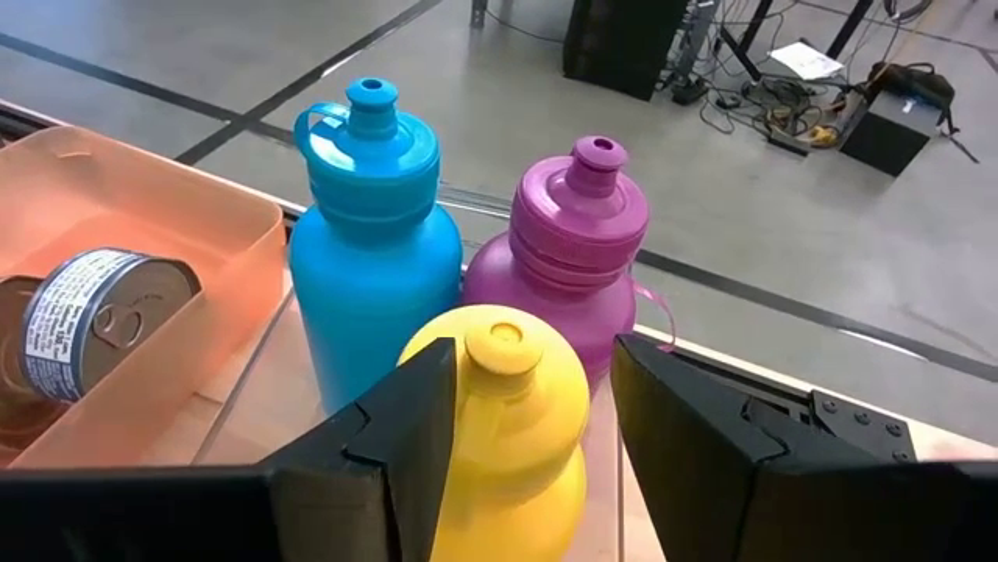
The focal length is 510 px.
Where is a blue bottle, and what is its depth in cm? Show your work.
Pixel: (375, 256)
Edges: (288, 260), (454, 222)
Apparent size = √((454 - 288)² + (260 - 222)²) = 170 px
Actual size ≈ 6.8 cm
Distance = focal length · actual size / apparent size = 510 · 6.8 / 170 = 20.4 cm
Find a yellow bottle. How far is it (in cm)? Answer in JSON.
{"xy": [498, 422], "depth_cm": 10.5}
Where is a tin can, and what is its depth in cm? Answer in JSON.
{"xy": [89, 306], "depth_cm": 22.9}
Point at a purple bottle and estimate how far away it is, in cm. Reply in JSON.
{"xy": [565, 248], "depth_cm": 16.8}
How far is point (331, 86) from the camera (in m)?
2.147
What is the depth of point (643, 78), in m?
2.364
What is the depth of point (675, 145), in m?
2.196
